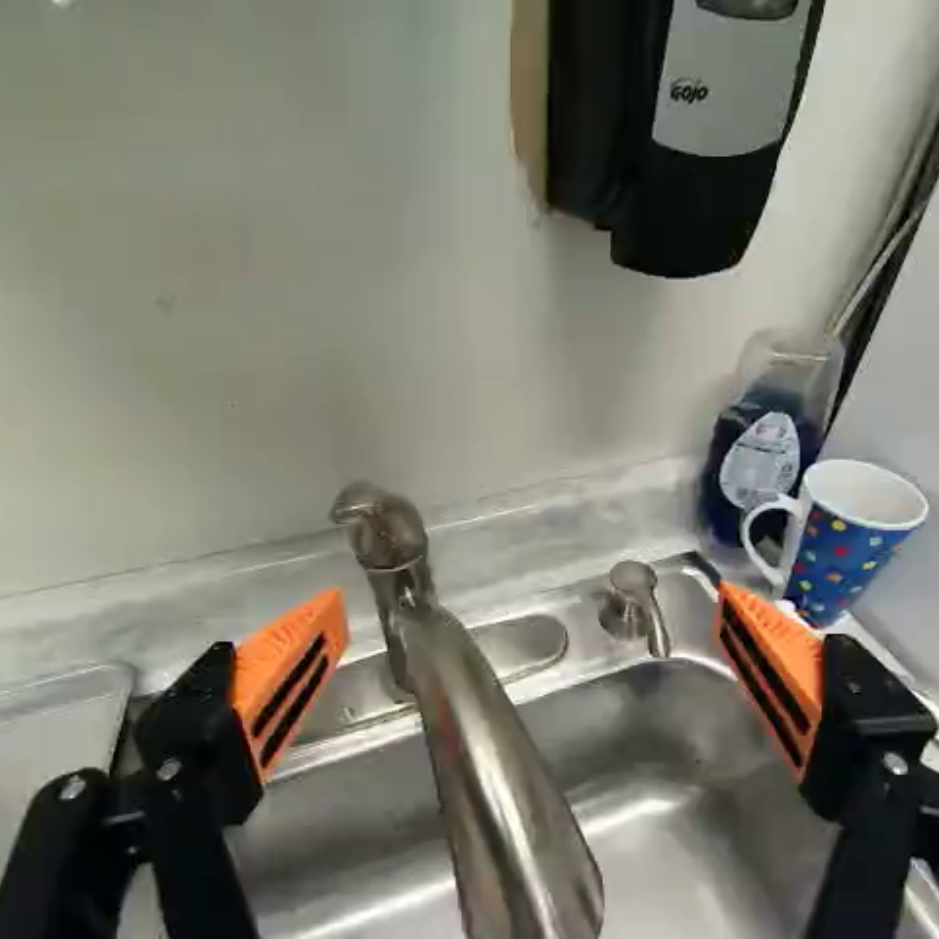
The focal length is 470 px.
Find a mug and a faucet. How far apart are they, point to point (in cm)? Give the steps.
Mug: pixel (853, 513), depth ≈ 37.5 cm
Faucet: pixel (523, 865), depth ≈ 15.8 cm
Offset across the image ≈ 28.6 cm
Depth offset = 37.5 − 15.8 = 21.7 cm
Total distance = √(offset across the image² + depth offset²) = √(28.6² + 21.7²) = 35.9 cm
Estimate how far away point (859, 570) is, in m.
0.380
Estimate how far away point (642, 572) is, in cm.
42.9
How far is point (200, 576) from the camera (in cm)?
38.6
